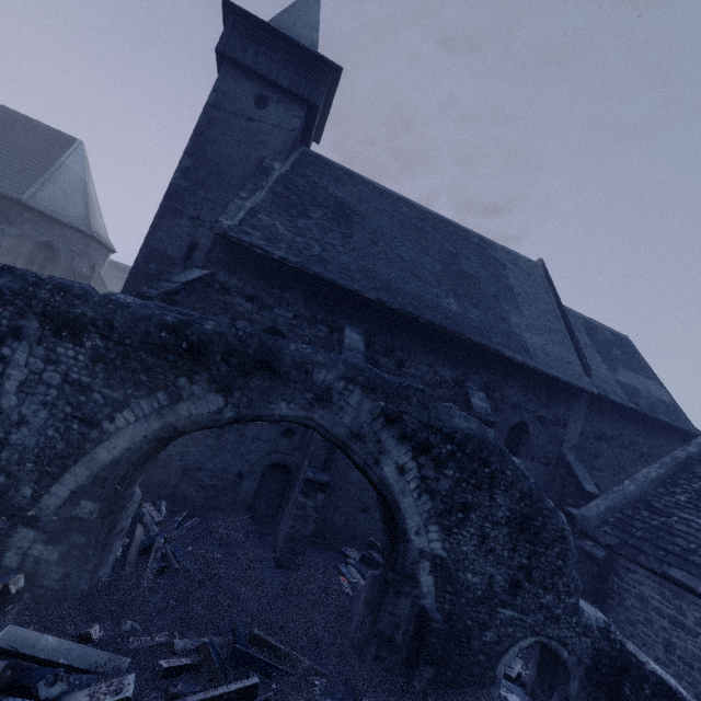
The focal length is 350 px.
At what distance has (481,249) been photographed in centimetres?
1557

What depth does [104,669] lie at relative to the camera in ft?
13.5

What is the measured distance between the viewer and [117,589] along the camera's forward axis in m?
5.31

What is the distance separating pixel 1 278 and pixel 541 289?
17.2m

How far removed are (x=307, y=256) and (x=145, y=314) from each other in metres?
5.63

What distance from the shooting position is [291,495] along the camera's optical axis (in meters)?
9.05

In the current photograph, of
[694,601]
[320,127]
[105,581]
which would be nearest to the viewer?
[105,581]

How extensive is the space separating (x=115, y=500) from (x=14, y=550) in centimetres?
139

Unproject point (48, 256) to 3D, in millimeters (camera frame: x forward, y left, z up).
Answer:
(16750, 14421, 4475)

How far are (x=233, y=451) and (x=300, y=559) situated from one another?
124 inches

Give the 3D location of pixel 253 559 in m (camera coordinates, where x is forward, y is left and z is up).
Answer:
(7.75, 2.14, -4.62)

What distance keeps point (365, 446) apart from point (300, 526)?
3.88 metres

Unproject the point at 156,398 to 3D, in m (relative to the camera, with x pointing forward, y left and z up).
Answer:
(5.29, 2.94, -0.72)

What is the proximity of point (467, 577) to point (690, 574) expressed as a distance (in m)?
5.93

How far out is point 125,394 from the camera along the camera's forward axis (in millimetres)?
5219

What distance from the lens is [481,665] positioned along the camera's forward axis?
5934mm

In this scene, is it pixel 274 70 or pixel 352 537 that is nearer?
pixel 352 537

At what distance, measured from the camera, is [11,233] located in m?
15.1

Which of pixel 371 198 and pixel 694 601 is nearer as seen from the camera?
pixel 694 601

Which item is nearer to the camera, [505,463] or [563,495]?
[505,463]

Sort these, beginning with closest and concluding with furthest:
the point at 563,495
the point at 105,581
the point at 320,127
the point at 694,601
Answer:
1. the point at 105,581
2. the point at 694,601
3. the point at 563,495
4. the point at 320,127

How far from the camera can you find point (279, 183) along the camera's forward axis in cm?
1201

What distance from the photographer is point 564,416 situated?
12219mm
